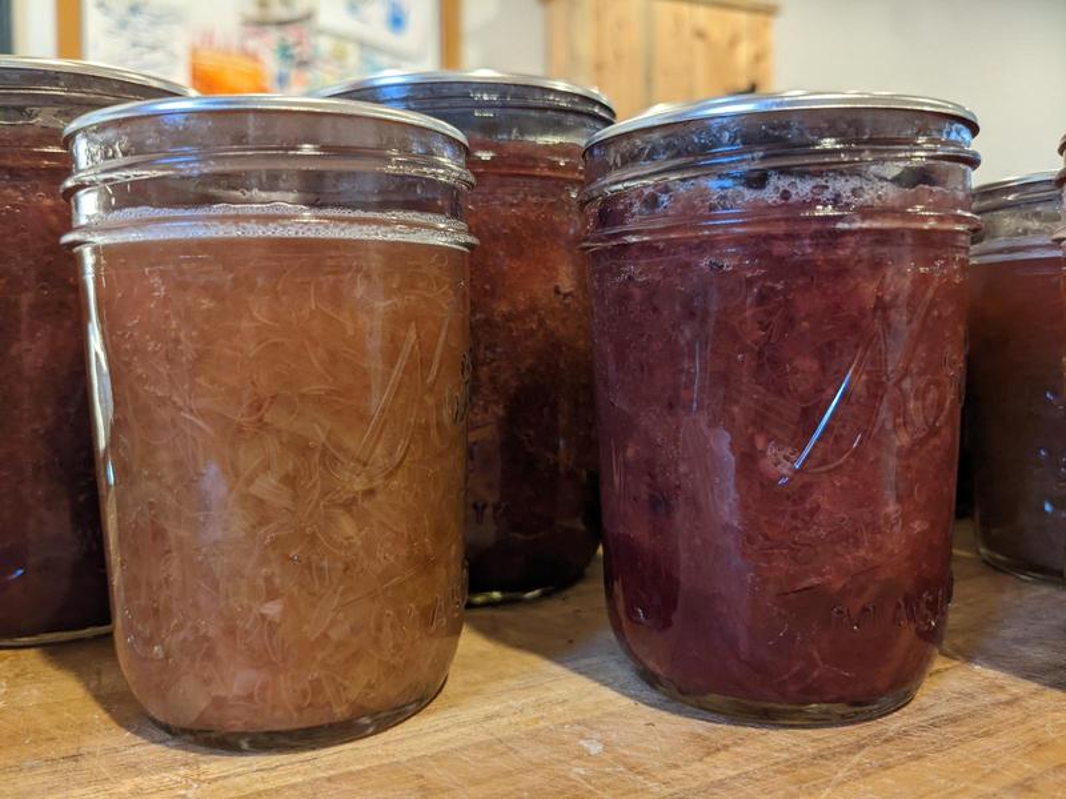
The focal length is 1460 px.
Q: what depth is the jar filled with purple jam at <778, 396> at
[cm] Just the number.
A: 25.3
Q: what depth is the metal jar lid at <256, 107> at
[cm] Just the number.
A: 24.2
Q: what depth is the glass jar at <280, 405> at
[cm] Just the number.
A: 24.7
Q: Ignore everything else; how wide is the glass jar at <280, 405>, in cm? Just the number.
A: 6.3
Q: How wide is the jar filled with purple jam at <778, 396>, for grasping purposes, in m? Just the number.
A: 0.064
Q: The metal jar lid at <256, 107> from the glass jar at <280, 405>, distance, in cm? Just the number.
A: 5.0
